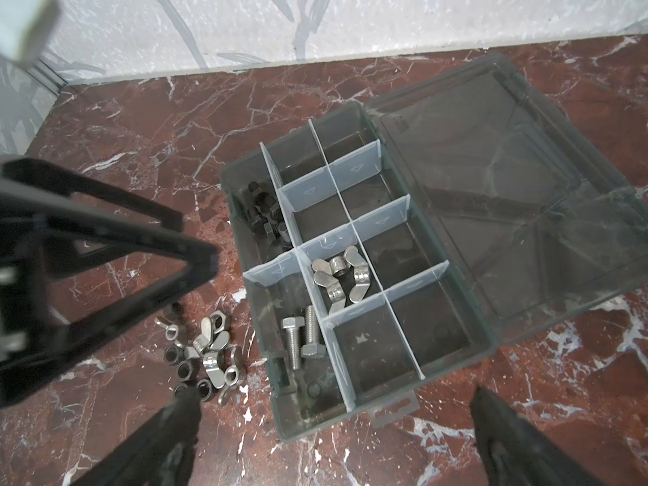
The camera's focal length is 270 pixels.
### What's farther from the viewpoint: the containers seen at (429, 325) or the point at (107, 398)?
point at (107, 398)

### What's farther from the viewpoint: the point at (192, 145) or the point at (30, 293)?
point at (192, 145)

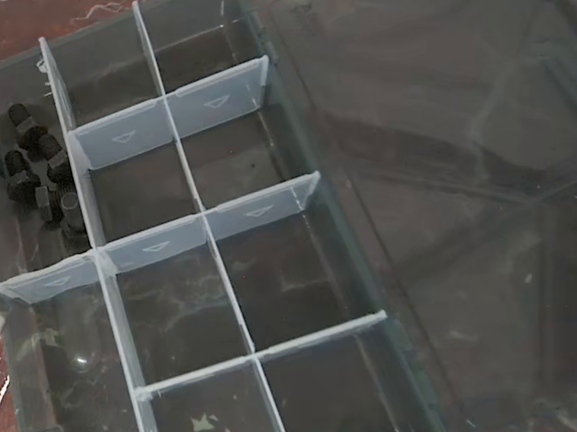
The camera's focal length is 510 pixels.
### What's farther from the viewpoint: the lid seen at (534, 187) or the divider seen at (47, 282)?
lid

### What's farther from the viewpoint: the point at (130, 66) or the box seen at (20, 399)?
point at (130, 66)

